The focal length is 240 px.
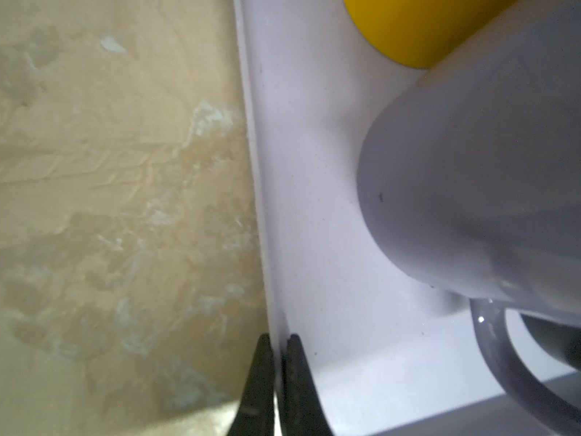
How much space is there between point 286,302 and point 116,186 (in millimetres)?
80

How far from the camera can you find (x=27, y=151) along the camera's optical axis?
0.295ft

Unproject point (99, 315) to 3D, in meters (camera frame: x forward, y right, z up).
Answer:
(0.092, -0.072, -0.034)

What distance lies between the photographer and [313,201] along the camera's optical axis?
10.4cm

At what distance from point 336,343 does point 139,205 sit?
95 millimetres

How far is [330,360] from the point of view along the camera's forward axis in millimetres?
103

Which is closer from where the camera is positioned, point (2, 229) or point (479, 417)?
point (2, 229)

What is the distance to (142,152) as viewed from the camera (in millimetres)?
97

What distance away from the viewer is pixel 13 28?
90 millimetres

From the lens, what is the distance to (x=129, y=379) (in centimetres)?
9.3

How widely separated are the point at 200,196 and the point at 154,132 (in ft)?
0.099

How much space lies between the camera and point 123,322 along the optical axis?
0.307ft

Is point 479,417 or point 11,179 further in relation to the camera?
point 479,417

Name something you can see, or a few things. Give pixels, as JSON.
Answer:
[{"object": "lavender mug", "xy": [501, 170]}]

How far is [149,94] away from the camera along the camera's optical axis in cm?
9.8

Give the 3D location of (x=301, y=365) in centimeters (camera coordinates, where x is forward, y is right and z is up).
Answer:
(7.7, 0.3, -4.3)

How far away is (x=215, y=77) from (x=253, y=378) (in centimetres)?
10.6
